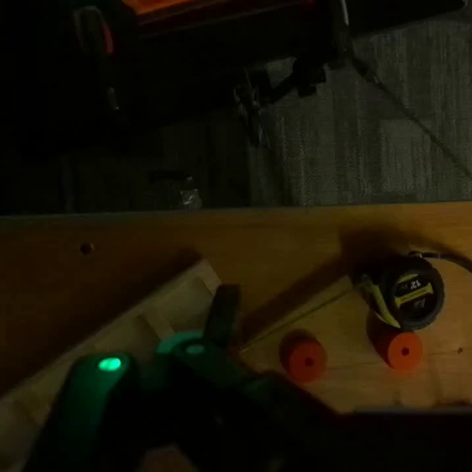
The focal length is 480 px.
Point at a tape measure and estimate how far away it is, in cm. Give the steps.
Position in the image: (402, 287)
Edge pixels: (372, 309), (441, 275)
Size in the image = sqrt((441 - 372)^2 + (309 - 275)^2) = 77 px
Actual size ≈ 6.5 cm
Depth = focal length * actual size / size in the image = 480 * 6.5 / 77 = 40.5 cm
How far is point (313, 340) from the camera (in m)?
0.415
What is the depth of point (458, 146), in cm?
150.7
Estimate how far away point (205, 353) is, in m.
0.113
